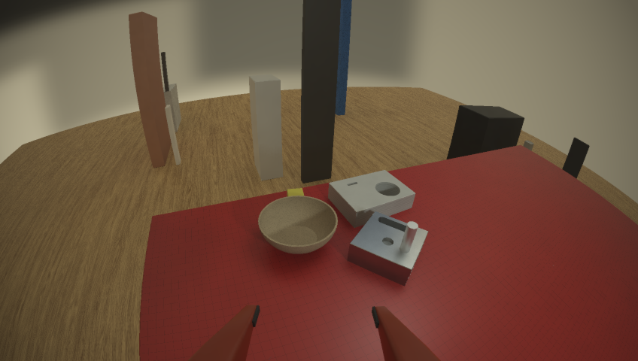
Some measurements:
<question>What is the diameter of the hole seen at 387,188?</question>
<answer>4.1 centimeters.</answer>
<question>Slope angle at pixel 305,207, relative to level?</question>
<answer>61 deg.</answer>
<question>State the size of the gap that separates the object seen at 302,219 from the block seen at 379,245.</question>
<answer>2.2 centimeters.</answer>
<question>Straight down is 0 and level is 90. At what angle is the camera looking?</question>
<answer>59 deg.</answer>
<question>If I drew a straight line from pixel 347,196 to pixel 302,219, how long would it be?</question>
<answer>7.5 centimeters.</answer>
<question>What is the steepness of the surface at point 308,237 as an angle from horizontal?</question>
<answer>0 deg.</answer>
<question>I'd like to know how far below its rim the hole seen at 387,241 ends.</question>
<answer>0.6 centimeters.</answer>
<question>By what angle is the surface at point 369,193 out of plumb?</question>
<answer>90 deg.</answer>
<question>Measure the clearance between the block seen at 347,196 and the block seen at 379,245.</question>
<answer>1.1 centimeters.</answer>
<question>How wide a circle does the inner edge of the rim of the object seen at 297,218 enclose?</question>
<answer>9.4 centimeters.</answer>
